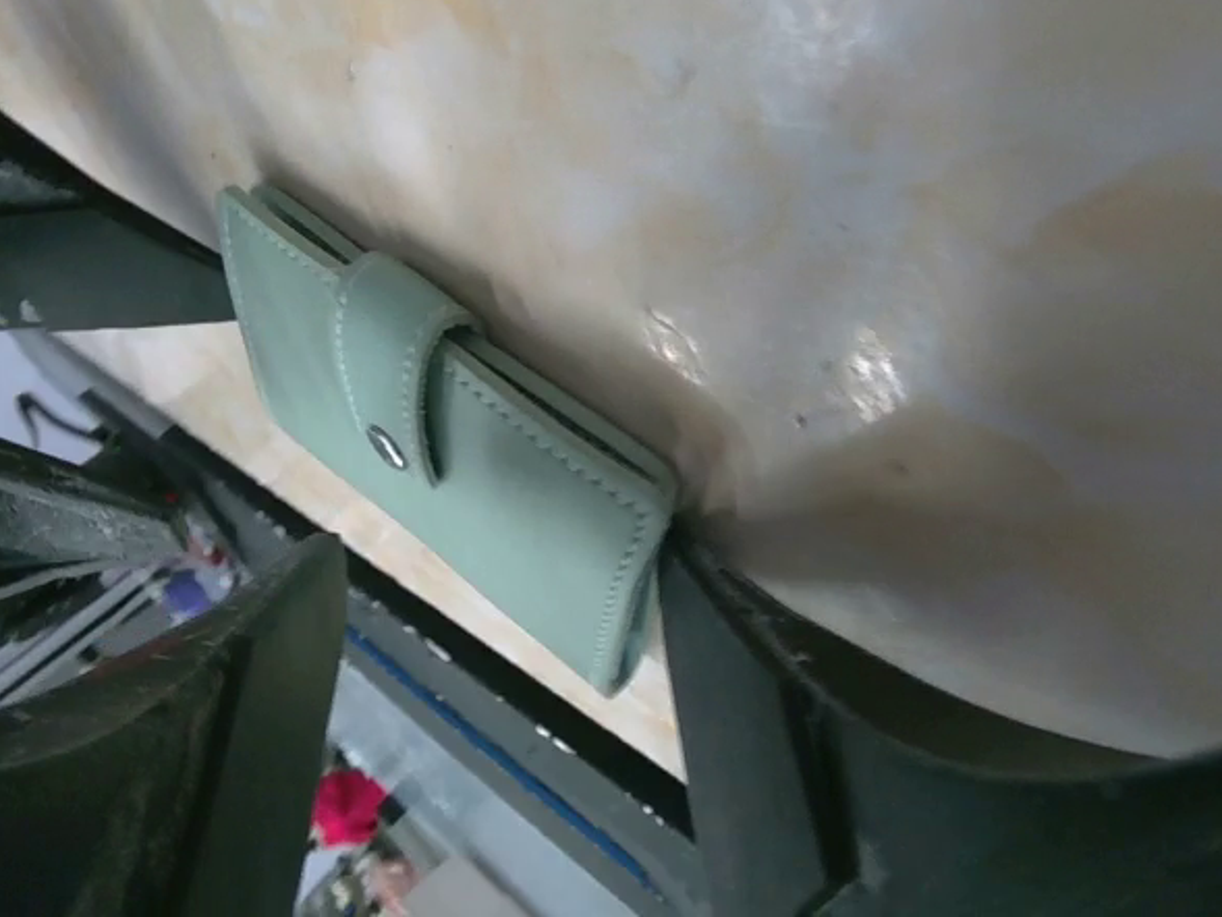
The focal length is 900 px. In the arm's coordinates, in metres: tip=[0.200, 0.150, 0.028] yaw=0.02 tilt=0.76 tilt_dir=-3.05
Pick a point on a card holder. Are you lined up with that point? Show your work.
Card holder: pixel (530, 492)
Going straight down, the gripper lands at: (521, 532)
Gap right in the image ≈ 0.000 m
Gap up in the image ≈ 0.011 m
Image right, in the arm's axes = (cos(yaw), sin(yaw)) = (cos(0.02), sin(0.02)) = (1.000, 0.020)
Image up, in the arm's axes = (-sin(yaw), cos(yaw)) = (-0.020, 1.000)
Move = gap right × image right + gap up × image up = 0.000 × (1.000, 0.020) + 0.011 × (-0.020, 1.000) = (0.000, 0.011) m
New position = tip + move = (0.200, 0.150) + (0.000, 0.011) = (0.200, 0.161) m
Distance to move = √(0.000² + 0.011²) = 0.011 m
Lined up (within 0.02 m)? 0.011 < 0.02, so yes
